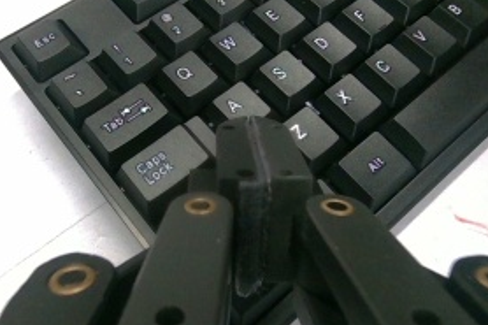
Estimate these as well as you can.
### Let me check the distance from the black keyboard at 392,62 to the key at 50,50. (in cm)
About 10.9 centimeters.

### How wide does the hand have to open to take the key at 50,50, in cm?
About 1.7 centimeters.

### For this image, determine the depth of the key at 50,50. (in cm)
About 12.1 centimeters.

